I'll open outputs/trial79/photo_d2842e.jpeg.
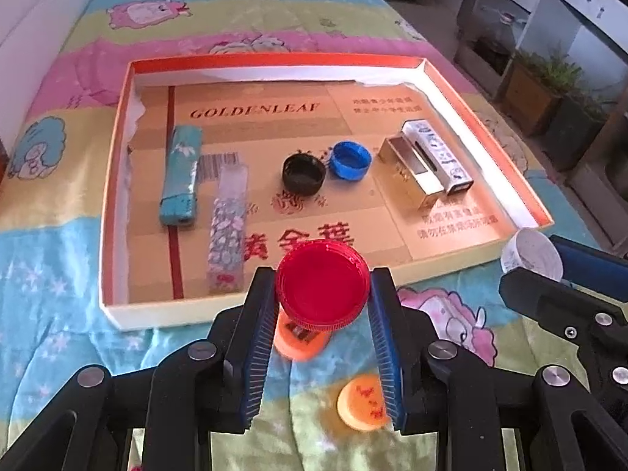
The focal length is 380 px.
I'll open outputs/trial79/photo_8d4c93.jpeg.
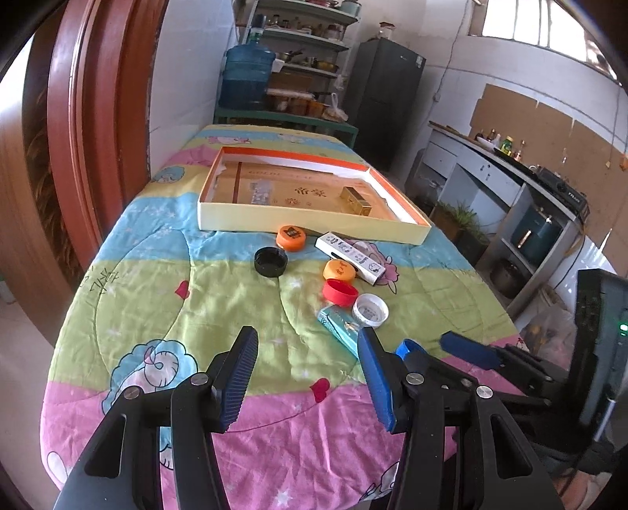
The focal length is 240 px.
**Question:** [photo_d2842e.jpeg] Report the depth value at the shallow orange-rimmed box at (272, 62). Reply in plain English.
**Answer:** Close to 33.9 centimeters.

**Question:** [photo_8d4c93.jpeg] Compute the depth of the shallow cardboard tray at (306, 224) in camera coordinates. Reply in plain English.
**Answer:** Estimated at 26.7 centimeters.

